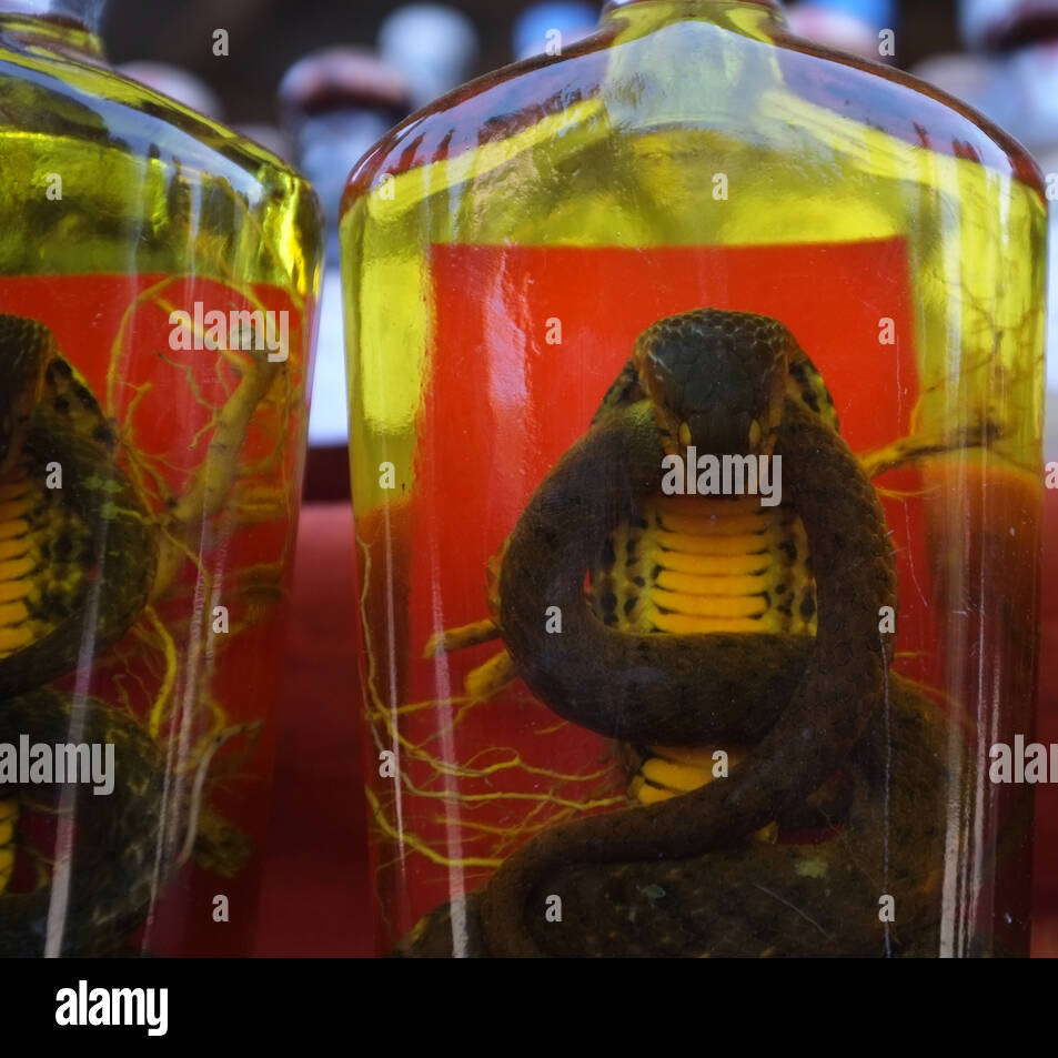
Please report the distance between the lens and the blurry bottle cap at pixel (x=342, y=84).
Options: 48.4 inches | 22.0 inches
22.0 inches
need distance the point at (x=910, y=497) to the blurry bottle cap at pixel (x=342, y=84)
Options: 8.4 inches | 14.0 inches | 5.1 inches | 23.3 inches
8.4 inches
Let me know the depth of the point at (x=878, y=735).
Options: 42.9 inches | 9.3 inches | 25.8 inches | 15.5 inches
15.5 inches
distance camera the point at (x=910, y=497)
Options: 9.7 inches | 16.1 inches
16.1 inches
Work out how far the point at (x=432, y=449) is from the camera's viewpoint.
Options: 11.2 inches | 34.6 inches | 23.7 inches | 16.3 inches
16.3 inches
